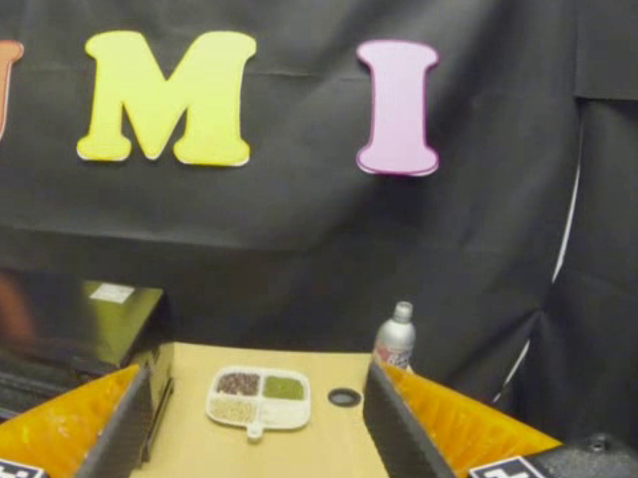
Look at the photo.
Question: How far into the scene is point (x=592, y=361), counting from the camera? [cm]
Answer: ~70.7cm

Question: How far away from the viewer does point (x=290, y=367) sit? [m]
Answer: ~0.724m

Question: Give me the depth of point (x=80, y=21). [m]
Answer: ~0.644m

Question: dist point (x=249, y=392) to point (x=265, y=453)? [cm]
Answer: ~13.4cm

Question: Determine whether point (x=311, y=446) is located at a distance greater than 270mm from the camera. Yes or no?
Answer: yes

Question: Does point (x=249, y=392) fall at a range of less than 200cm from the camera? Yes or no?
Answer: yes

